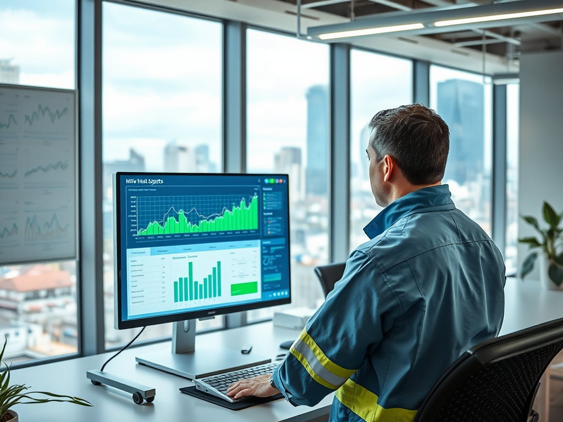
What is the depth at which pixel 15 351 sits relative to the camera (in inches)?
129

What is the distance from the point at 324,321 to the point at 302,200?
3491 mm

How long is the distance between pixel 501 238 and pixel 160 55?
16.2ft

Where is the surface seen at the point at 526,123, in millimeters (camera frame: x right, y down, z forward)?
(2345, -839, 5730)

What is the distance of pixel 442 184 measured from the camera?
1.49 m

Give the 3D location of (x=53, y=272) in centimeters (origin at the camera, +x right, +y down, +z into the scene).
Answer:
(-129, 35, 340)

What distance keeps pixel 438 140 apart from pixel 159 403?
39.7 inches

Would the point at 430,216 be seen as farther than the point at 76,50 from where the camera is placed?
No

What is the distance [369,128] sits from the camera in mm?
1523

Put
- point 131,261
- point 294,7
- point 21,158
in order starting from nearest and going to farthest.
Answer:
point 131,261 < point 21,158 < point 294,7

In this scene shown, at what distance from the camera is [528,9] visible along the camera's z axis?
265 centimetres

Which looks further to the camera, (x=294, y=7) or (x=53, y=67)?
(x=294, y=7)

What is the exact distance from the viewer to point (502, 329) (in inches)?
103

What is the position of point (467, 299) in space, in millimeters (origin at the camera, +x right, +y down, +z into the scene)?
(426, 203, 1369)

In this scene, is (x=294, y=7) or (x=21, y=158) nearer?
(x=21, y=158)

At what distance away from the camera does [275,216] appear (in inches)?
83.8

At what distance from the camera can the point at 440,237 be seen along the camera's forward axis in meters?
1.35

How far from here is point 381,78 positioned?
5496mm

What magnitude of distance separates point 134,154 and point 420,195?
8.73ft

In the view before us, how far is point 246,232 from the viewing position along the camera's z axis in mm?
2045

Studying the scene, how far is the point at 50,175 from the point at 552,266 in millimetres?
4062

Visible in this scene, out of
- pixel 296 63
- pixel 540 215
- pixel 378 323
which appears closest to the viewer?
pixel 378 323

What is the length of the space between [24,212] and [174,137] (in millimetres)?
1181
